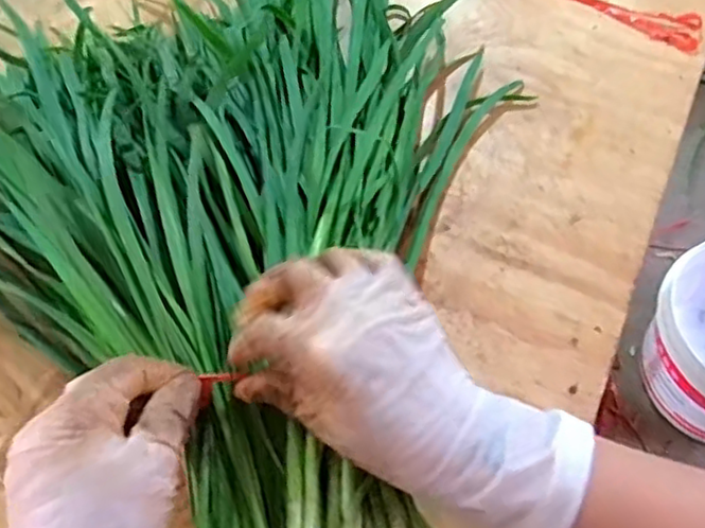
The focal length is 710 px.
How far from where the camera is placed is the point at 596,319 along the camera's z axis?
454 mm

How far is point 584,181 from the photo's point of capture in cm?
50.8

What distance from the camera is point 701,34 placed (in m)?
0.583

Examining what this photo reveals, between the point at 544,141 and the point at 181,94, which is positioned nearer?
the point at 181,94

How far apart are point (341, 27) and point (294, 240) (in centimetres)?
27.0

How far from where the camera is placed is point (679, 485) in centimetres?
30.1

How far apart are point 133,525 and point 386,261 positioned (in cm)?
15.0

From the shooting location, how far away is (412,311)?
0.324 m

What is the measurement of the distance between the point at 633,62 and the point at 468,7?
15.1cm

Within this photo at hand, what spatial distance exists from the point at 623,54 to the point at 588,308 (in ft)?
0.801

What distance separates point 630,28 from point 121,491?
53.5cm

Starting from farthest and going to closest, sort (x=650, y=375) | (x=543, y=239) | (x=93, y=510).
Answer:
(x=650, y=375), (x=543, y=239), (x=93, y=510)

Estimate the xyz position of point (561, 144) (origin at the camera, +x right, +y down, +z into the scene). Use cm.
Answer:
(15.9, -9.1, 52.8)

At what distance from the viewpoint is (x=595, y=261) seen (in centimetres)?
47.4

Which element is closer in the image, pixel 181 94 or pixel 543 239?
pixel 181 94

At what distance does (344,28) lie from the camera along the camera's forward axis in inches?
23.34

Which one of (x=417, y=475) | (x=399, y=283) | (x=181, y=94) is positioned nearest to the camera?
(x=417, y=475)

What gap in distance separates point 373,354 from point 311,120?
0.235m

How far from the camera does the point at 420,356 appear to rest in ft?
1.010

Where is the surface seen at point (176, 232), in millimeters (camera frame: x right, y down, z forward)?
(-96, -18, 398)

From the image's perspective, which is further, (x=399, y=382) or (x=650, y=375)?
(x=650, y=375)

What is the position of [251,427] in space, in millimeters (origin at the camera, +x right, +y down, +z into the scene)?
(-47, 77, 347)

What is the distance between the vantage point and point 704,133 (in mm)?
1227
